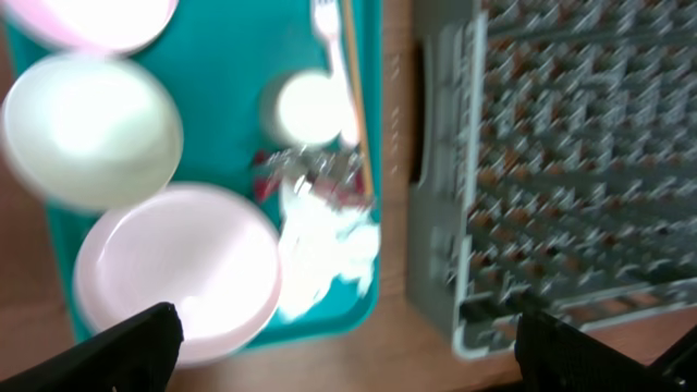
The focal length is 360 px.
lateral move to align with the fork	2.0 cm to the left
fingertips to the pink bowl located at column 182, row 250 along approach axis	21.9 cm
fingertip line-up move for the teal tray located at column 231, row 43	10.7 cm to the left, 5.7 cm up
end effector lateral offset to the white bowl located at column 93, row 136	21.9 cm to the left
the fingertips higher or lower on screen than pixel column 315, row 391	higher
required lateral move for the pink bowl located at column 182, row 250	left
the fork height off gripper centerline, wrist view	8.0 cm up
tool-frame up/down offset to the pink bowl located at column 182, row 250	12.9 cm down
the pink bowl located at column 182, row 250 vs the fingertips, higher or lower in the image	higher
